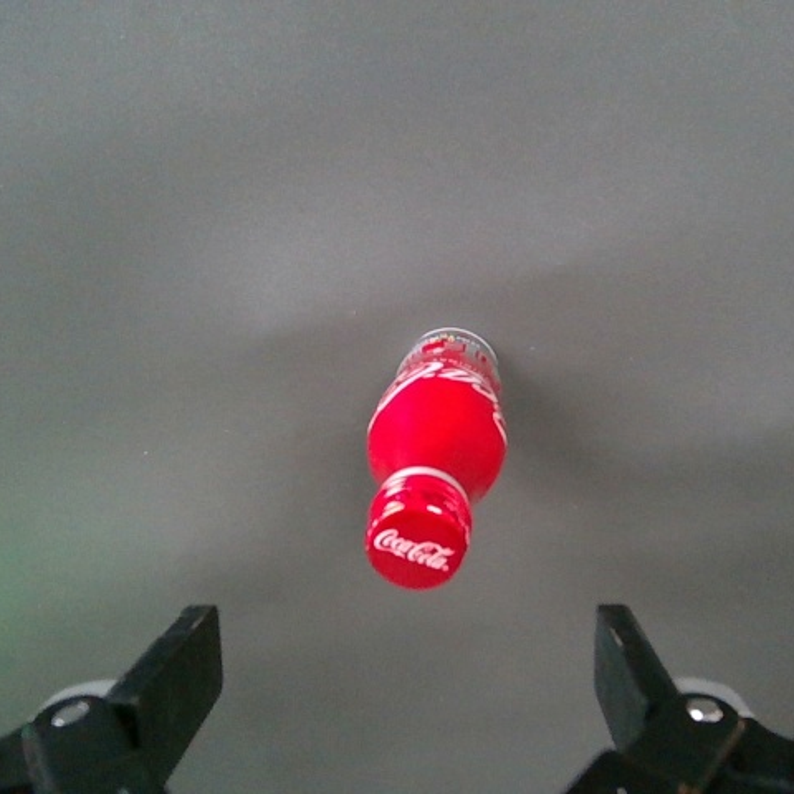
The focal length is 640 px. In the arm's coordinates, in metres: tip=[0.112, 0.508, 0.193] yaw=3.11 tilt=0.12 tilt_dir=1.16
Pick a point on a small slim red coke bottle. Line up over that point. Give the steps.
Small slim red coke bottle: pixel (435, 430)
Where the gripper would land: (408, 577)
Gap right in the image: about 0.005 m
Gap up in the image: about 0.026 m
Image right, in the arm's axes = (cos(yaw), sin(yaw)) = (cos(3.11), sin(3.11)) = (-1.000, 0.032)
Image up, in the arm's axes = (-sin(yaw), cos(yaw)) = (-0.032, -1.000)
Move = gap right * image right + gap up * image up = 0.005 * (-1.000, 0.032) + 0.026 * (-0.032, -1.000) = (-0.006, -0.026) m
Target = tip + move = (0.112, 0.508) + (-0.006, -0.026) = (0.106, 0.482) m
Length of the move = sqrt((-0.006)^2 + (-0.026)^2) = 0.027 m
Lined up already (within 0.02 m)? 0.027 >= 0.02, so no
